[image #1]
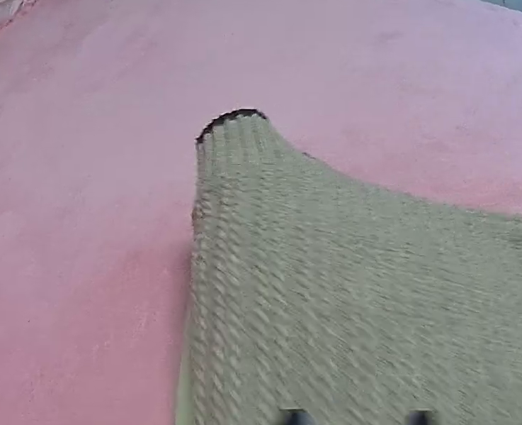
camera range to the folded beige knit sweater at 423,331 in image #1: 15 centimetres
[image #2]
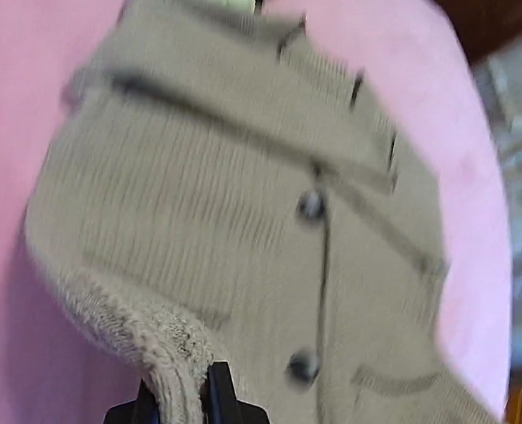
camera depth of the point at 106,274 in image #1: 31 centimetres
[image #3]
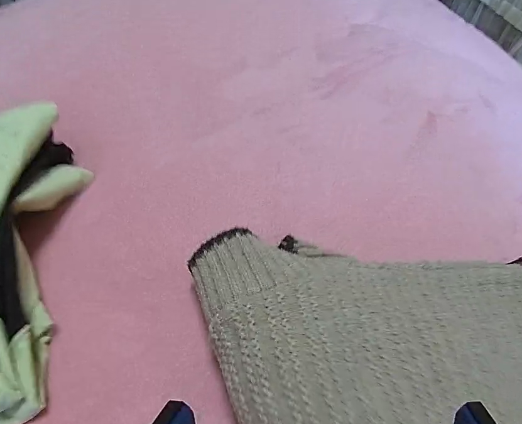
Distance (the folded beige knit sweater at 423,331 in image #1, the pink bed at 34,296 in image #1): 28 centimetres
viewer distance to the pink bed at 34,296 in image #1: 30 centimetres
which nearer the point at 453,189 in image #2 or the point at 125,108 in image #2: the point at 125,108 in image #2
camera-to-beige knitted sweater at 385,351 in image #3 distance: 18 centimetres
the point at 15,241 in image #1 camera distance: 34 centimetres
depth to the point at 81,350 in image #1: 26 centimetres
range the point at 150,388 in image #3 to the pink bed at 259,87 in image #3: 35 centimetres
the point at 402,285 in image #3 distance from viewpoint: 22 centimetres
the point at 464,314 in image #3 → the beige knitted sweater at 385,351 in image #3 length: 6 centimetres
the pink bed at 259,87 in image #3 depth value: 44 centimetres
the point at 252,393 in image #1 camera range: 12 centimetres
